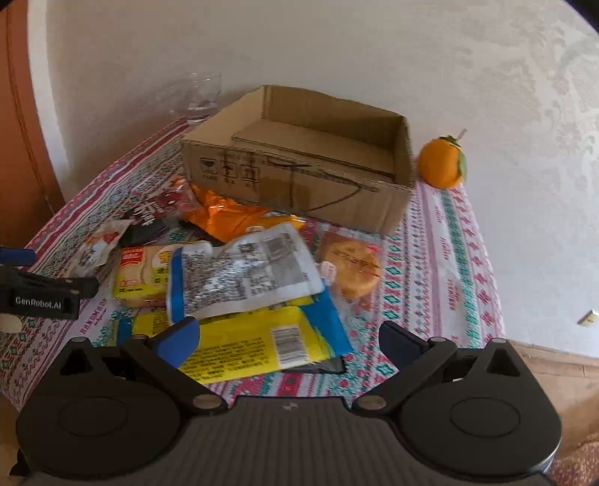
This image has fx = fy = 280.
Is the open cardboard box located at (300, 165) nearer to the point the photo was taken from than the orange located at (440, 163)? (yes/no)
yes
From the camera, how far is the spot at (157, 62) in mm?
about 430 mm
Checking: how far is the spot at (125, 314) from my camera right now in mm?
about 199 mm
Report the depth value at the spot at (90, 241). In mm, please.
about 225 mm
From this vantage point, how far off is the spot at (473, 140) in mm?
about 395 mm
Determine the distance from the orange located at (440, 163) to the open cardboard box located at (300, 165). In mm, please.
about 255 mm
